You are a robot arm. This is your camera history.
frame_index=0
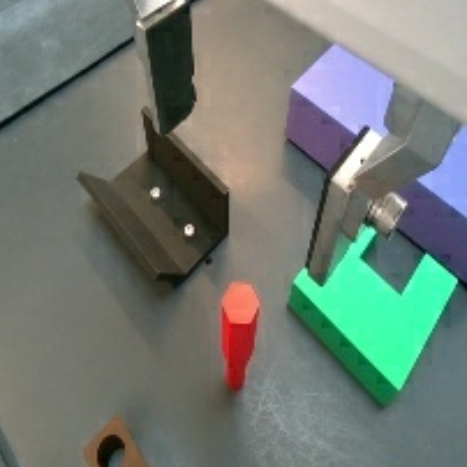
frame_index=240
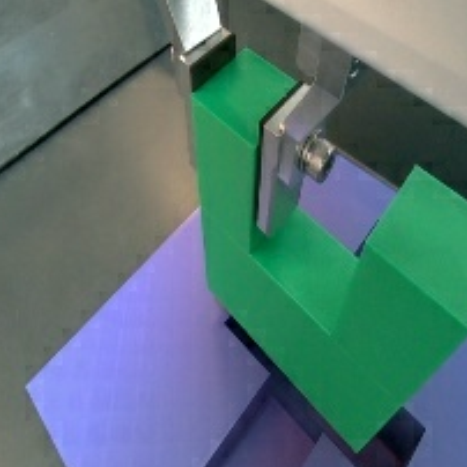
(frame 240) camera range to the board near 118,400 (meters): 0.189
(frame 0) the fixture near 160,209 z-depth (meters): 0.361
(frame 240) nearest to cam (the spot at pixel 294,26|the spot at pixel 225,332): spot at pixel 225,332
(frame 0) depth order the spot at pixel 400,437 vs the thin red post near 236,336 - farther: spot at pixel 400,437
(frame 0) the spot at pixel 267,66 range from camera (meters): 0.481
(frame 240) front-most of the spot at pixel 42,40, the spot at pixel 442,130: spot at pixel 442,130
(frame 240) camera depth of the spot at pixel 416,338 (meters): 0.105
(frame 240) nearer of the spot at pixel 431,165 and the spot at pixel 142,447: spot at pixel 142,447
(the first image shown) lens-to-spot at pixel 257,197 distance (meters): 0.379
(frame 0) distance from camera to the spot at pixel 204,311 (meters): 0.319
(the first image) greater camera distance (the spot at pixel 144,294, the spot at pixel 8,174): spot at pixel 8,174
